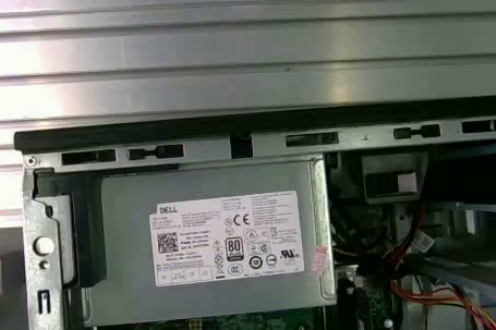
the power supply at (x=213, y=240) - width (cm)	8
the power supply at (x=213, y=240) overall length (cm)	12
